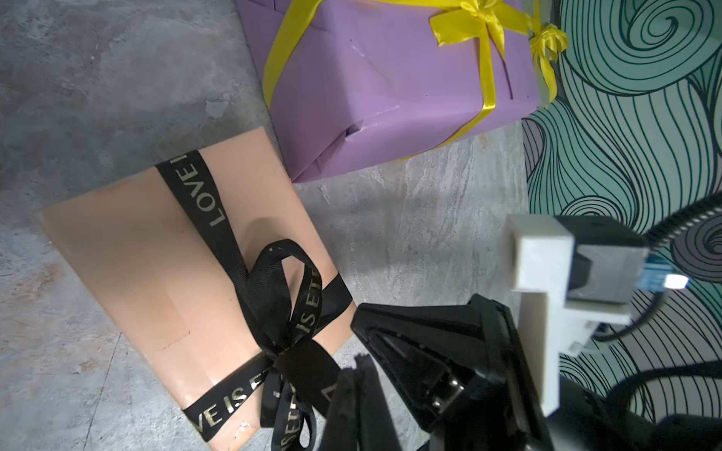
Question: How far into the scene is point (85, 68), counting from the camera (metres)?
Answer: That's 0.179m.

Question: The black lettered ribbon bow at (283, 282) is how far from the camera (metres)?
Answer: That's 0.180m.

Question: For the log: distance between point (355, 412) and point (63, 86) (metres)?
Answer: Estimated: 0.263m.

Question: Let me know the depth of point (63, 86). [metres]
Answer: About 0.172m from the camera.

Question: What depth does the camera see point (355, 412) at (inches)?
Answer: Looks like 2.8in.

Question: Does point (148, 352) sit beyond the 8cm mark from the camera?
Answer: Yes.

